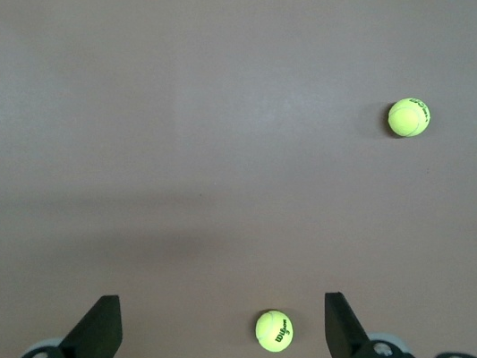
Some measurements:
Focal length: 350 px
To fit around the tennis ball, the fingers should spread 6.7 cm.
